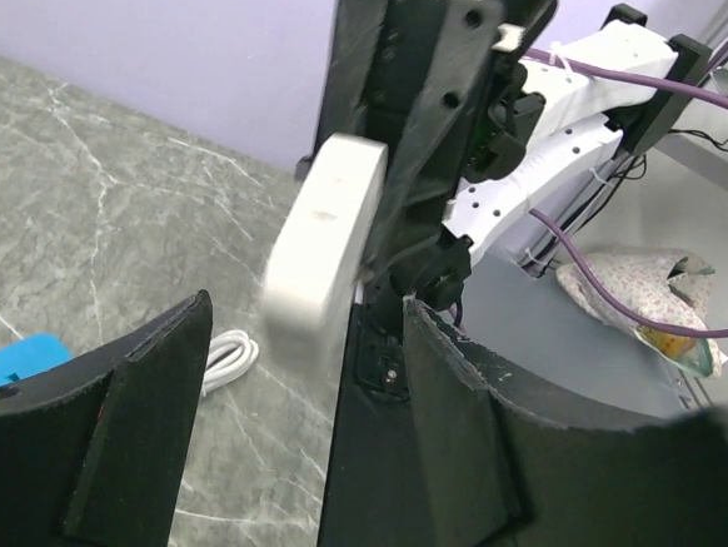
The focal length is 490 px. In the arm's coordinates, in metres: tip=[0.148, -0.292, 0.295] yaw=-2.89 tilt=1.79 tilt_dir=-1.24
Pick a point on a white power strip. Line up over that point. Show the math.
White power strip: pixel (315, 258)
Going straight down, the gripper lands at: (306, 308)
Gap right in the image ≈ -0.006 m
Gap up in the image ≈ -0.012 m (measured in the arm's xy plane; from this camera angle, the point appears above the landing spot)
Image right, in the arm's axes = (cos(yaw), sin(yaw)) = (cos(-2.89), sin(-2.89)) = (-0.969, -0.249)
Image up, in the arm's axes = (-sin(yaw), cos(yaw)) = (0.249, -0.969)
Move = gap right × image right + gap up × image up = -0.006 × (-0.969, -0.249) + (-0.012) × (0.249, -0.969) = (0.003, 0.013) m
Goal = tip + move = (0.148, -0.292) + (0.003, 0.013) = (0.151, -0.279) m
Length of the move = √(0.003² + 0.013²) = 0.013 m
Lined up already (within 0.02 m)? 0.013 < 0.02, so yes
